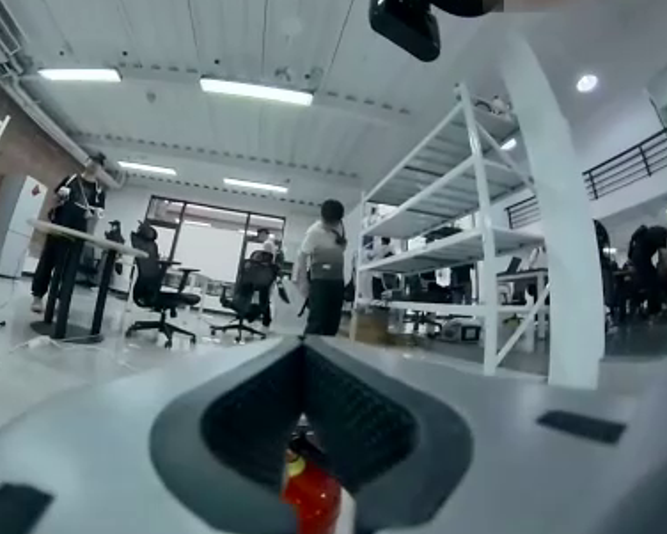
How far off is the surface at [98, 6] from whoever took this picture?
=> about 1.120 meters
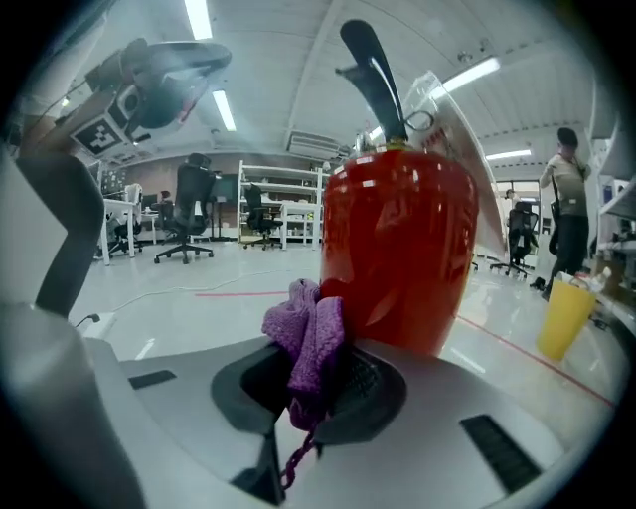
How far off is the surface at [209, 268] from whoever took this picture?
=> about 1.120 meters
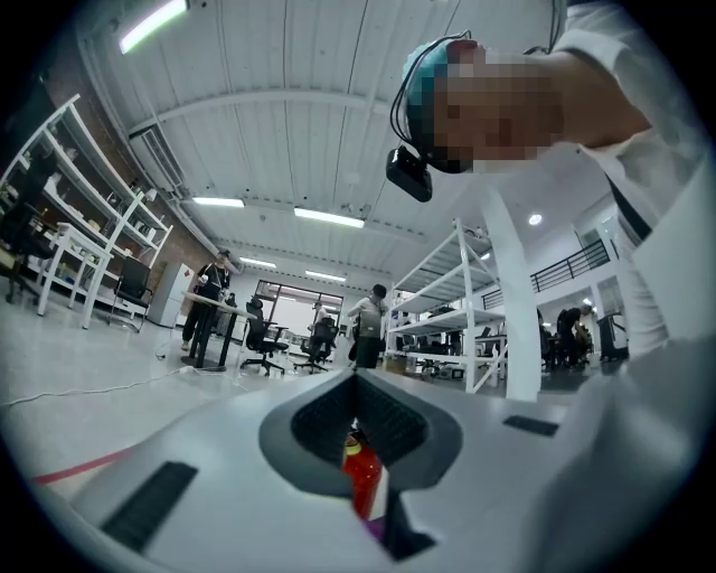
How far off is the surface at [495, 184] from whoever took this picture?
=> about 1.598 meters
